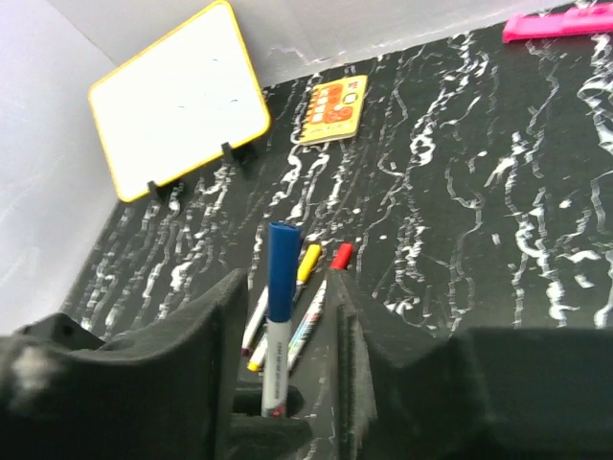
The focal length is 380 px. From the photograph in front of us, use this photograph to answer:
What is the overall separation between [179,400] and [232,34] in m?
0.574

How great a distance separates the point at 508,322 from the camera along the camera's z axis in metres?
0.284

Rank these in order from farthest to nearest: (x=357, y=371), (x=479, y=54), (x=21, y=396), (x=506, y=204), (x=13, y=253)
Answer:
(x=13, y=253) > (x=479, y=54) > (x=506, y=204) > (x=357, y=371) > (x=21, y=396)

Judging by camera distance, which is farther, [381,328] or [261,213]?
[261,213]

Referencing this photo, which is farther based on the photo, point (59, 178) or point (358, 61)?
point (59, 178)

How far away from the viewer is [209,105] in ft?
1.823

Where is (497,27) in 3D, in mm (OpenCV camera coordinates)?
(224, -242, 438)

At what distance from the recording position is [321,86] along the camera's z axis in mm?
534

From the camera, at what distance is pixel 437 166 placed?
1.261ft

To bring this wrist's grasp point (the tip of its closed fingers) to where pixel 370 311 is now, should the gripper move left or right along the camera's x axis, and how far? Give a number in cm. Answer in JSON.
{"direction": "right", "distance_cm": 2.4}

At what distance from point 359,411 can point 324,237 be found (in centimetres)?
33.9

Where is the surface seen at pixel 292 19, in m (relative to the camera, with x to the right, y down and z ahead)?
(-0.021, -0.310, 0.542)

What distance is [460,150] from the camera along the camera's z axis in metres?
0.380

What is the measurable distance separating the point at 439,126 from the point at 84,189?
23.97 inches

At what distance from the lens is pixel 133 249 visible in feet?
1.946

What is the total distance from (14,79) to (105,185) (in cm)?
21.0

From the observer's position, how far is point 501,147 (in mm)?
359

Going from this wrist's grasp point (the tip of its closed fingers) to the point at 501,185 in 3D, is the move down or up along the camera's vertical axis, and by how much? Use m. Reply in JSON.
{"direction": "up", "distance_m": 0.060}

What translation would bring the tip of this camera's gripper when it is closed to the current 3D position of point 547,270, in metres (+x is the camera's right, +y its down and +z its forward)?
(0.193, 0.012, 0.138)

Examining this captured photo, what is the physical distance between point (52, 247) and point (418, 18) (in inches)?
26.29

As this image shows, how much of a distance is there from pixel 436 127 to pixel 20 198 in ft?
2.068

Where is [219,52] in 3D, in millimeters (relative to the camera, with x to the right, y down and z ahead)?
(-127, -264, 546)

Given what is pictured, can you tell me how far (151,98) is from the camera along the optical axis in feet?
1.947

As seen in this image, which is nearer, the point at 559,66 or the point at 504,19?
the point at 559,66

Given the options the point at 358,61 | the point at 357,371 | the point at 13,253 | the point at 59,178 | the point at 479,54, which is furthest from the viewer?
the point at 59,178

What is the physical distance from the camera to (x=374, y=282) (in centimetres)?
35.6

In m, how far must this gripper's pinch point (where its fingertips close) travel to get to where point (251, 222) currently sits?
0.342
